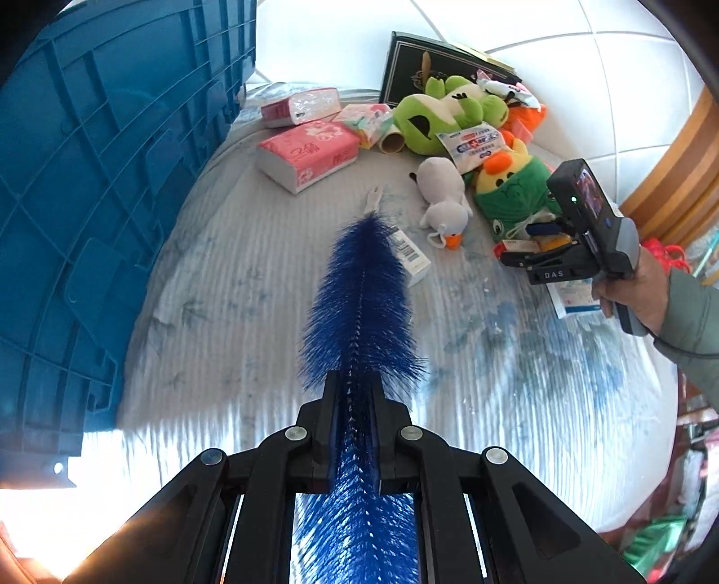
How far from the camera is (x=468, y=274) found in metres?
0.324

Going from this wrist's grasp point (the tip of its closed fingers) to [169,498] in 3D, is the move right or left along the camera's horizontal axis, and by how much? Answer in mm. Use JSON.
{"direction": "left", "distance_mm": 46}

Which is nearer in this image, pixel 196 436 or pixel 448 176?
pixel 196 436

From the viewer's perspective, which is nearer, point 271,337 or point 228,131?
point 271,337

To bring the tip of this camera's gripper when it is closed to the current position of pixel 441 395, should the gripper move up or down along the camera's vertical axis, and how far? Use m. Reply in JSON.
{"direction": "down", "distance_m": 0.054}

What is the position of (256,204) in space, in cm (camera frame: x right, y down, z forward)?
(-12.8, -13.3, 32.8)

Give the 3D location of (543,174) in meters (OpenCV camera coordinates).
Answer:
(0.253, -0.178, 0.277)

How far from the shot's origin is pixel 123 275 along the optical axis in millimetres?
170

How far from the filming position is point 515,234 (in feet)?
1.076

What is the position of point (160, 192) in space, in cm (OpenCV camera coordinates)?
(-17.3, -10.2, 18.8)

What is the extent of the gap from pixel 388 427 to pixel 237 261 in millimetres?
270

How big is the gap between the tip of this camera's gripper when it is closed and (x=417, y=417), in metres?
0.147

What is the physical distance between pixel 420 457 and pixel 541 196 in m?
0.372

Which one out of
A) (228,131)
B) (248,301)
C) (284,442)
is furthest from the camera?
(228,131)

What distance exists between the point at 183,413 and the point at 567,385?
451mm

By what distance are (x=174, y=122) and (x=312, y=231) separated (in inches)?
8.00

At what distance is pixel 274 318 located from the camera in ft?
0.885

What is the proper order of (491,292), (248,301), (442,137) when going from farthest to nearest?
(442,137), (491,292), (248,301)

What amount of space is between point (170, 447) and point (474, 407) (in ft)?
1.014

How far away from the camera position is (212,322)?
25.9 cm

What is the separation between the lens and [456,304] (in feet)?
0.994

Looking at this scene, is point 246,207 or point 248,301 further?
point 246,207

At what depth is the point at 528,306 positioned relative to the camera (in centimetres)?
31.8

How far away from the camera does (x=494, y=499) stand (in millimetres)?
50

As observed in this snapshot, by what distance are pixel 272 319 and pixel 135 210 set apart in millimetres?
168

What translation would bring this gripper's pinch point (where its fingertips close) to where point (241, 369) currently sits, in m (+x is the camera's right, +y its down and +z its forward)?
(-0.107, 0.024, 0.113)

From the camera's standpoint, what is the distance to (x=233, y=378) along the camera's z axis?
0.239m
